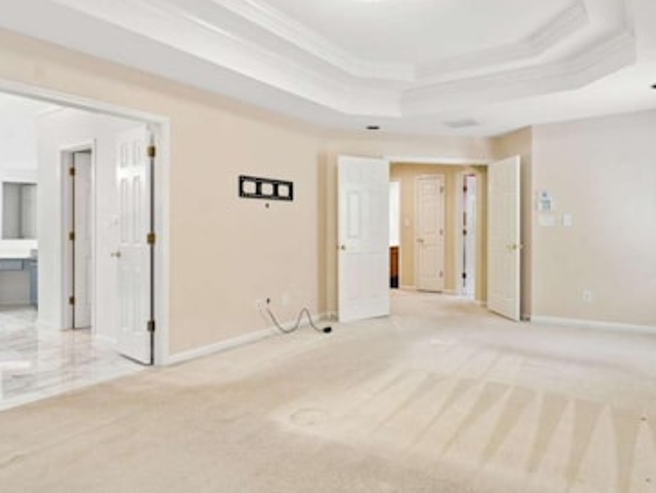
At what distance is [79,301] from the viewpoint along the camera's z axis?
5.87 metres

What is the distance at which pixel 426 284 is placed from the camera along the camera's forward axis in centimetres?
865

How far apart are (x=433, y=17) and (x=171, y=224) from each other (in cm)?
277

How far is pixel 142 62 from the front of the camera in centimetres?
378

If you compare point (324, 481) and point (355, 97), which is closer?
point (324, 481)

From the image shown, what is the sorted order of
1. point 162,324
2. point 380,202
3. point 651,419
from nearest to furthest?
point 651,419
point 162,324
point 380,202

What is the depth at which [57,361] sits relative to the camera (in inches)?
178

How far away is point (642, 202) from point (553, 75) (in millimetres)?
1862

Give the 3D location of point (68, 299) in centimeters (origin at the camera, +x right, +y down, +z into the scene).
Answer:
(-292, 57, 583)

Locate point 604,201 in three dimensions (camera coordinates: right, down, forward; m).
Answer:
(3.18, -0.53, 5.20)

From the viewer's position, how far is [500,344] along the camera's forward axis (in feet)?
15.4

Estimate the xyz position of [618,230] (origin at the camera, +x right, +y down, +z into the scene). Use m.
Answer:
(3.29, -0.19, 5.12)

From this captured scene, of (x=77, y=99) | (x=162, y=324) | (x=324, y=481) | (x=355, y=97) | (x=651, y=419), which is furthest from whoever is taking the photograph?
(x=355, y=97)

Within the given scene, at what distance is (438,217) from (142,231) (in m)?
5.44

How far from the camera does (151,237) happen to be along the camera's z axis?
14.0ft

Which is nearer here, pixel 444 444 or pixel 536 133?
pixel 444 444

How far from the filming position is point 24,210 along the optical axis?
9.71 metres

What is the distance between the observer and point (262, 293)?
17.2 feet

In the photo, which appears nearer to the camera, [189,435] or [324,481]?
[324,481]

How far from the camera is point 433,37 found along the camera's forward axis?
403 cm

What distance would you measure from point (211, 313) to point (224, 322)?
191 millimetres

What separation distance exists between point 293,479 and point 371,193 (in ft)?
14.0

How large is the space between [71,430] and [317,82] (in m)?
3.47
